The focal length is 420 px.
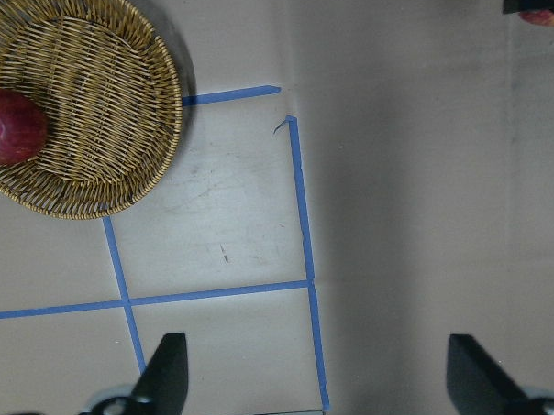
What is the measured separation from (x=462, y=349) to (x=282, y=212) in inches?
14.74

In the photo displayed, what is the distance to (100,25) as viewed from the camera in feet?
1.457

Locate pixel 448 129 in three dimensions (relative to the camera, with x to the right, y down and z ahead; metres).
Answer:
(0.191, -0.087, 0.474)

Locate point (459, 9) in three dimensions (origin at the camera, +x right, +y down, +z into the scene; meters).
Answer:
(0.191, -0.207, 0.442)

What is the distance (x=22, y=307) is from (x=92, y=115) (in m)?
0.270

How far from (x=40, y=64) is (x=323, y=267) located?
39.3 cm

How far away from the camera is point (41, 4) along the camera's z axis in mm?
430

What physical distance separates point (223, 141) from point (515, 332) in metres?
0.435

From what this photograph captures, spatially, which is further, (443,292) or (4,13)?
(443,292)

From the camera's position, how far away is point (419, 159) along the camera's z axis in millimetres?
483

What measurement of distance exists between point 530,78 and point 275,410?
513mm

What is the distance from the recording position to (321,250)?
1.687 ft

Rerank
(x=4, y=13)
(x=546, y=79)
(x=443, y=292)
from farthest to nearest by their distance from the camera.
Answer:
(x=443, y=292) → (x=546, y=79) → (x=4, y=13)

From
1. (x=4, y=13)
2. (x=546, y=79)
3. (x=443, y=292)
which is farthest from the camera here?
(x=443, y=292)

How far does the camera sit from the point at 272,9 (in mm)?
446

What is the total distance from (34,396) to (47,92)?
0.410 meters

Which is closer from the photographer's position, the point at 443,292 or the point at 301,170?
the point at 301,170

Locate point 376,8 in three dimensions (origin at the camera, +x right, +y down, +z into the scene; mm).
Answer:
(104, -209, 443)

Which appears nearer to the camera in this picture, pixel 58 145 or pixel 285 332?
pixel 58 145

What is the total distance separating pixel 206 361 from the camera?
0.558m

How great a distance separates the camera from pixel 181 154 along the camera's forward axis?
487mm

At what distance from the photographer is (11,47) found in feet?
1.475

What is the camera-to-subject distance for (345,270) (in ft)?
1.706
